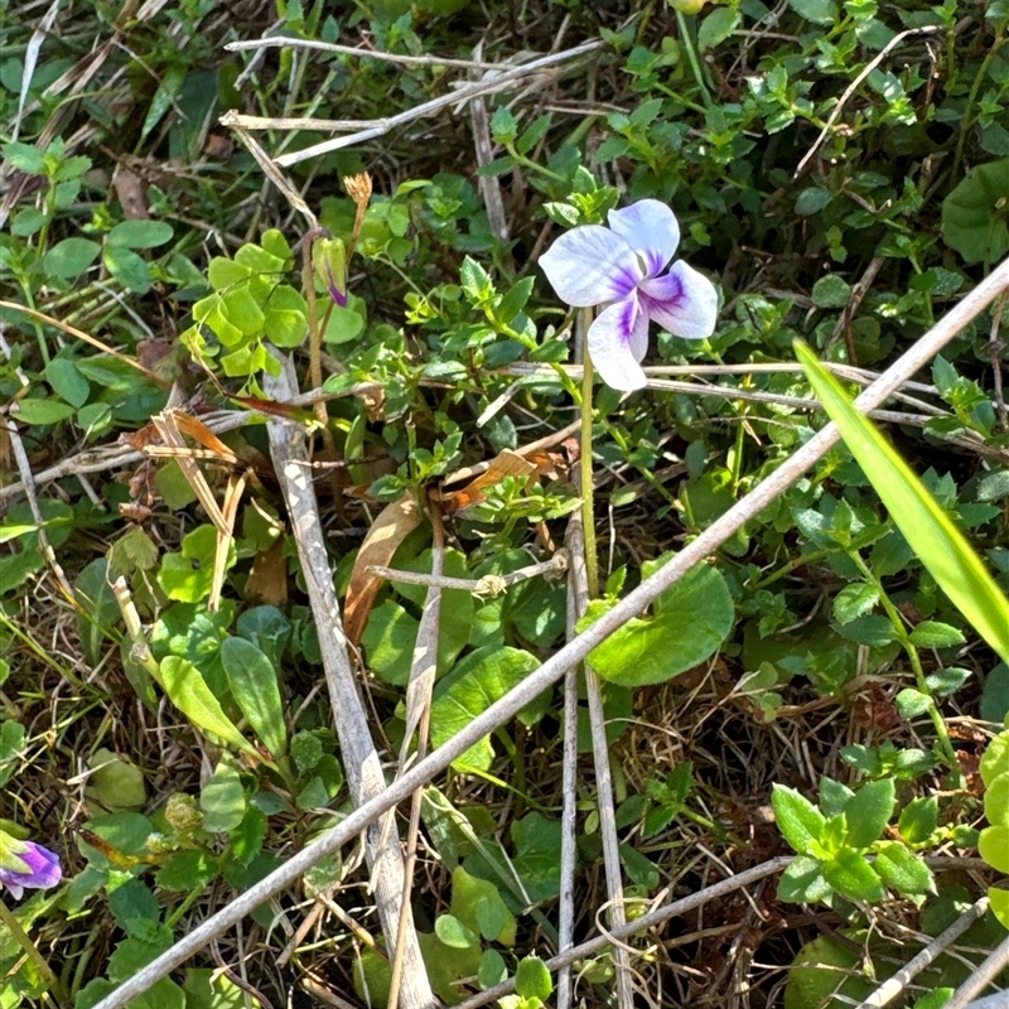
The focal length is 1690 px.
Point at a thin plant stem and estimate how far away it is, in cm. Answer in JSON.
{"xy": [588, 467], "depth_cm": 16.3}
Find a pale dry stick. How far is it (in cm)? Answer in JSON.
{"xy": [734, 394], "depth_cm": 17.0}
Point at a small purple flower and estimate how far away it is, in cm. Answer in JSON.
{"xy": [631, 288], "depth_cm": 15.3}
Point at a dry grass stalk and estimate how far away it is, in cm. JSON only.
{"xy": [424, 107], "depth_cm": 18.8}
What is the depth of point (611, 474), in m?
0.180
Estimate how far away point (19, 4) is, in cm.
22.5
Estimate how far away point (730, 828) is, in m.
0.164
